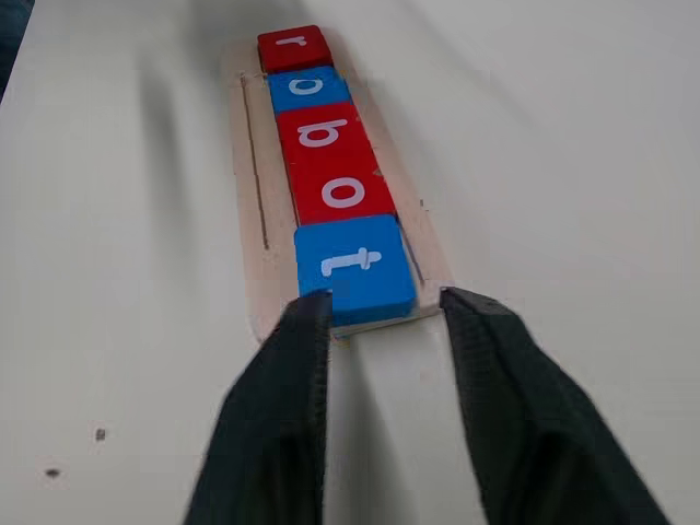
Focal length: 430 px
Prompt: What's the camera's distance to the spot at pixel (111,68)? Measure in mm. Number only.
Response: 218

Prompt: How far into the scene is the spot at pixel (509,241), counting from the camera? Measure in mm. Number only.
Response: 148

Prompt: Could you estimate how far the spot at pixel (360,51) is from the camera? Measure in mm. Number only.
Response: 213

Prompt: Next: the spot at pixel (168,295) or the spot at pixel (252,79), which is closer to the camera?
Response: spot at pixel (168,295)

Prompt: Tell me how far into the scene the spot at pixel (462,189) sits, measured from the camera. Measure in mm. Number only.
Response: 162

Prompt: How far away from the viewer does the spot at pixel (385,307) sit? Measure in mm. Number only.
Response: 110

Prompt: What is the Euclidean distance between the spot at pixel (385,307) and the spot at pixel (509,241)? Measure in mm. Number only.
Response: 63

